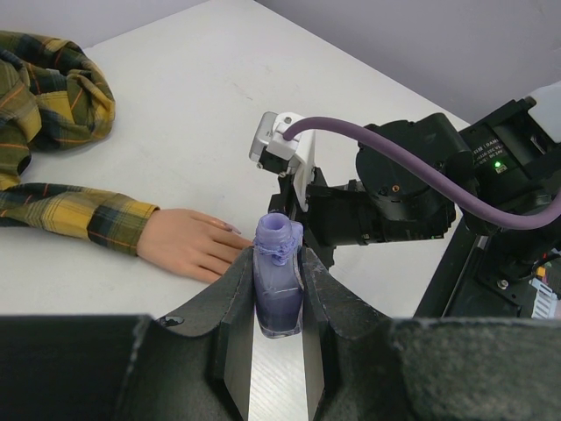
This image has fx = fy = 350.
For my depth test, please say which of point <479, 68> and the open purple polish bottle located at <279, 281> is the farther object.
Point <479, 68>
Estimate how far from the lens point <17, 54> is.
About 47.9 centimeters
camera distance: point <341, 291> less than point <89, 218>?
Yes
